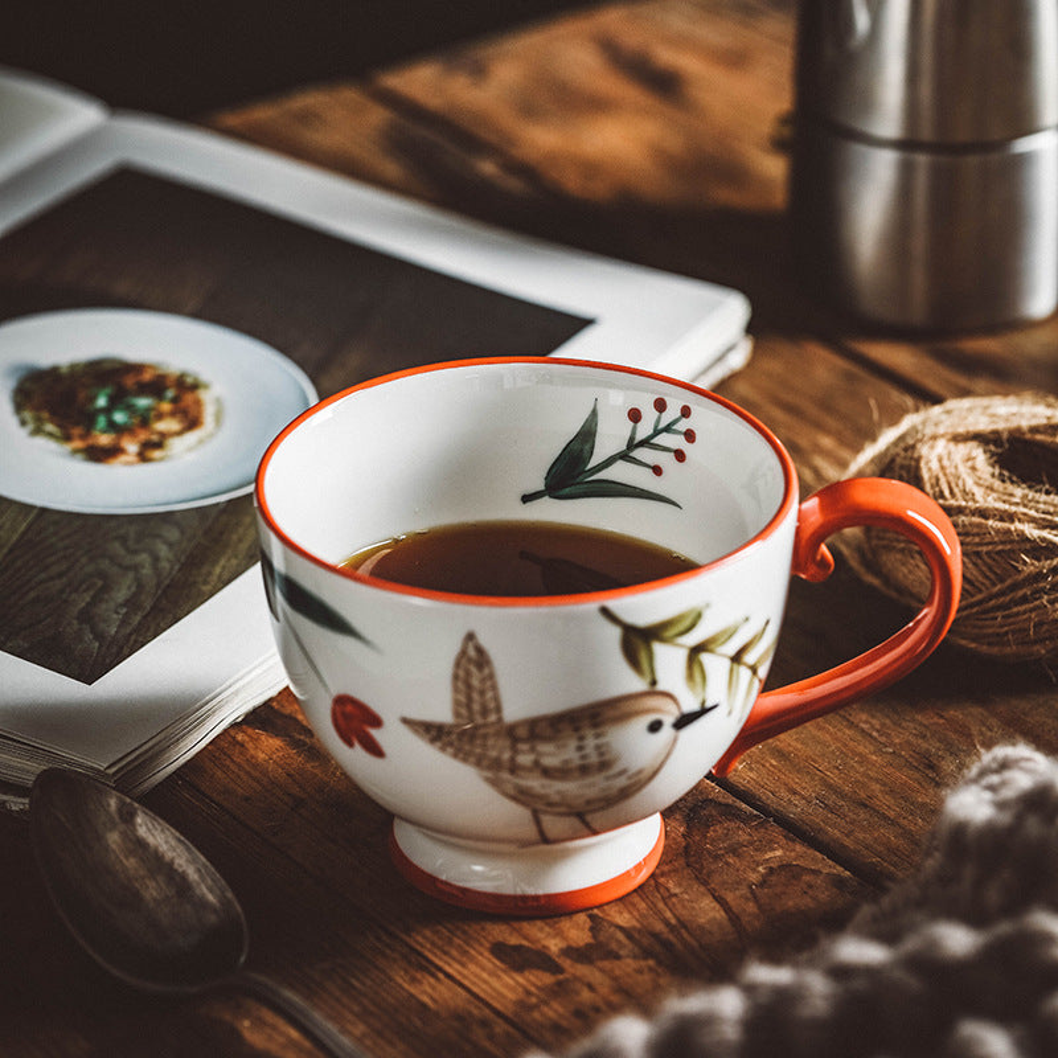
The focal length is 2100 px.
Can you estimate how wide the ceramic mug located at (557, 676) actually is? Approx. 106 mm.
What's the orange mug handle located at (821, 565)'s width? Approx. 33 mm.
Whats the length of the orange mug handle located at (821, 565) Approx. 68 mm.
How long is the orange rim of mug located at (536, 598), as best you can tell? Approx. 104 mm.
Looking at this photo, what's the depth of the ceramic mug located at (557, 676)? Approx. 378 mm.
